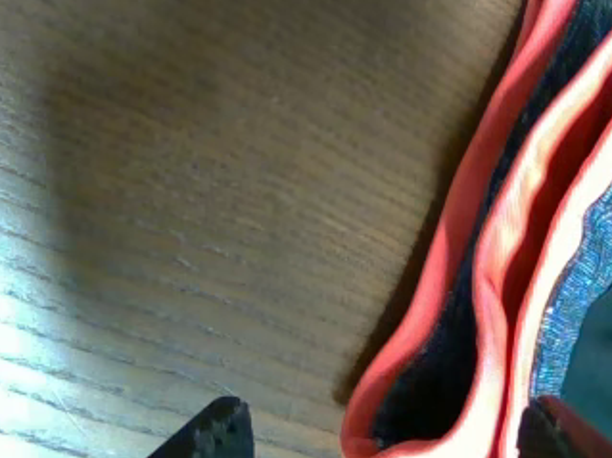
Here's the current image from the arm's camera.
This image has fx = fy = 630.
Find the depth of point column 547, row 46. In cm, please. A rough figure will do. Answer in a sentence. Measured from the camera, point column 547, row 46 is 17 cm away.
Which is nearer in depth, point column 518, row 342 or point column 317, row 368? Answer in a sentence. Of point column 518, row 342 and point column 317, row 368, nearest the camera position is point column 518, row 342.
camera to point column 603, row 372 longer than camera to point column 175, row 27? Yes.
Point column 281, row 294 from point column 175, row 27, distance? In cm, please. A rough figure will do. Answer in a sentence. A straight line from point column 281, row 294 to point column 175, row 27 would be 7 cm long.
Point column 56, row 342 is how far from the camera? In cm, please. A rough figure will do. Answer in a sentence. Seen from the camera, point column 56, row 342 lies at a depth of 16 cm.
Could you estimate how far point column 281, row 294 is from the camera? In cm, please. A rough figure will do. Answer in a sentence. The distance from the camera to point column 281, row 294 is 17 cm.
